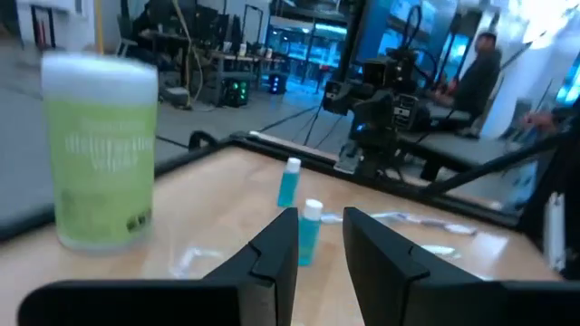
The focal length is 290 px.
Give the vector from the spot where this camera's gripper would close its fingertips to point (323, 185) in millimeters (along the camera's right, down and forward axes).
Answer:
(62, 25, 559)

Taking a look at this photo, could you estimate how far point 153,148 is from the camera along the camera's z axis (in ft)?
1.160

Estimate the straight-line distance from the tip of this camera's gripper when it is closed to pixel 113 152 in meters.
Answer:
0.283

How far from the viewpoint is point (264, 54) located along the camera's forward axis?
210.44 inches

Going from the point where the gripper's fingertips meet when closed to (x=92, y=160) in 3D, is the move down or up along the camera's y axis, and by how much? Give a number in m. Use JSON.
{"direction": "up", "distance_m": 0.024}

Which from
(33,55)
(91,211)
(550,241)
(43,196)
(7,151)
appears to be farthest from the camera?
(33,55)

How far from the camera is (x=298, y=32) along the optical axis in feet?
17.087

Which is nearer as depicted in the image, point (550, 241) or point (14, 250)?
point (14, 250)

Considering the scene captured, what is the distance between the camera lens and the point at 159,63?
461.2 cm

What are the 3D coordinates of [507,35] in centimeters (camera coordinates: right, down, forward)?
(217.9, -132.2, 294.5)

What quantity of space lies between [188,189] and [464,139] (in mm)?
1092

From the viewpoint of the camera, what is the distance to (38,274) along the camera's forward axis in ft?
1.000

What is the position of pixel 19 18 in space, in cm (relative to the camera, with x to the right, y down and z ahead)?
(-454.3, -245.5, 485.5)

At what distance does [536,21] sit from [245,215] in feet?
12.370

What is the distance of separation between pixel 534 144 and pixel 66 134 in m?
0.791

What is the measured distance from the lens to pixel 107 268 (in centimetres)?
33.0

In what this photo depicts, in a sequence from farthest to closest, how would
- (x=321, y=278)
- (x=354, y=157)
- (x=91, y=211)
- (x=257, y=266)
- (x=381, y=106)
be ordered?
(x=354, y=157) → (x=381, y=106) → (x=321, y=278) → (x=91, y=211) → (x=257, y=266)

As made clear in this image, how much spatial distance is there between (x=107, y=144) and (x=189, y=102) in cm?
471.5

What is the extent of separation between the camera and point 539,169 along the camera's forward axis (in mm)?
614

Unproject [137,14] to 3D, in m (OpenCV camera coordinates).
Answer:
(-2.333, -2.287, 4.371)

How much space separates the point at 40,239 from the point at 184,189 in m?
0.215

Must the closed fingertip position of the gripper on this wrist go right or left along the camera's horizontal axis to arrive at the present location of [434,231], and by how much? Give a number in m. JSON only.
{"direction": "right", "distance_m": 0.266}

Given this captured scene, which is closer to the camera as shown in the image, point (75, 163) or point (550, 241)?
point (75, 163)

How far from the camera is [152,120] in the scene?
0.336 m

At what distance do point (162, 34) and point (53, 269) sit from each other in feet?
15.885

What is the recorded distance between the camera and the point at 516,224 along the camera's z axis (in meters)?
0.639
